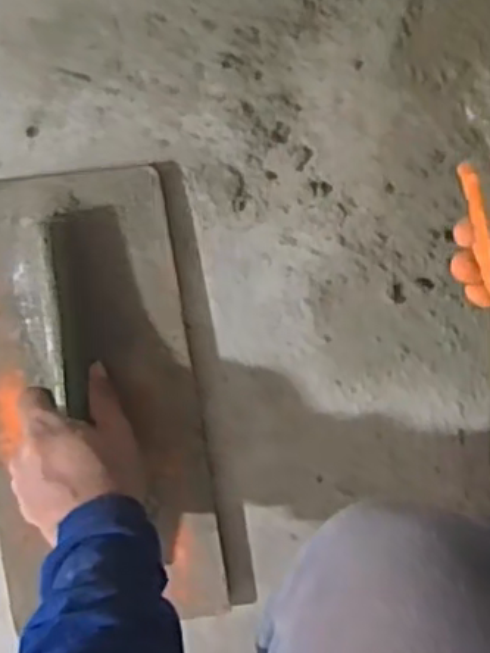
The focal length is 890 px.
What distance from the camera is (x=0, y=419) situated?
2.083 ft

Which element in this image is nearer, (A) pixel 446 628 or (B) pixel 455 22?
(A) pixel 446 628

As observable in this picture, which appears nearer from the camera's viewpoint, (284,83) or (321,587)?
(321,587)

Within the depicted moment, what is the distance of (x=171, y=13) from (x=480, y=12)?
20.6 cm

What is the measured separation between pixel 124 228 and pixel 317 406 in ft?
0.618

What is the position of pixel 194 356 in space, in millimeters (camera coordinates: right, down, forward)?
(-36, 21, 635)

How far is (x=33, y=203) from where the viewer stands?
0.610m

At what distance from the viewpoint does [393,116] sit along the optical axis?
1.998 feet

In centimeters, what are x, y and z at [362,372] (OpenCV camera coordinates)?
(8.5, 3.3, 64.5)

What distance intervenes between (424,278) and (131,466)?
24.3cm

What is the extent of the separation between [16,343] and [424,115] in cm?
32.6

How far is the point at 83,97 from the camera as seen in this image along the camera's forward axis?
60.5cm

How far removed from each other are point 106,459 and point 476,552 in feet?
0.893

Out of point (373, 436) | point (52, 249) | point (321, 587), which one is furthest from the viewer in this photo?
point (373, 436)

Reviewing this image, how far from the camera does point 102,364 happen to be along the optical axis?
1.989 ft

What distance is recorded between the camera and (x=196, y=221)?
0.620 meters

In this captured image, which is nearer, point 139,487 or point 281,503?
point 139,487

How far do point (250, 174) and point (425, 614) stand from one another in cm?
35.3

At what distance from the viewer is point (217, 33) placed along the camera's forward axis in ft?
1.957

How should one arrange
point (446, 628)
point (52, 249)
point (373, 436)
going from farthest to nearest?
1. point (373, 436)
2. point (52, 249)
3. point (446, 628)

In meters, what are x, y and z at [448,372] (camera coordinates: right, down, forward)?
(0.146, 0.033, 0.645)

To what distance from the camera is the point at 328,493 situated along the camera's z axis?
0.667m

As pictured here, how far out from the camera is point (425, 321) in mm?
640
